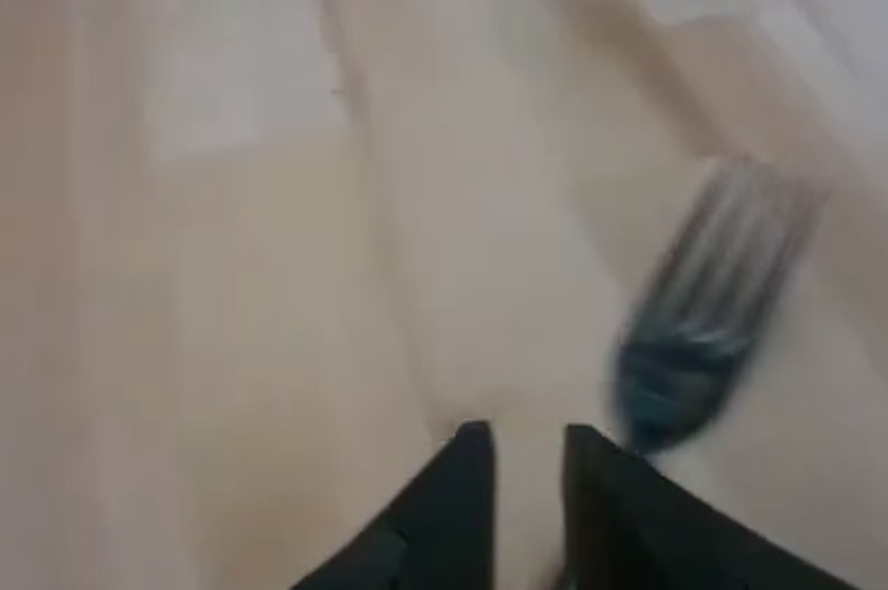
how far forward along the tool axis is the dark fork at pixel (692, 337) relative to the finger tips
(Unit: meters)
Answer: 0.038
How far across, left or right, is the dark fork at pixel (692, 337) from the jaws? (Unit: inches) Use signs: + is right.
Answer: 1.4
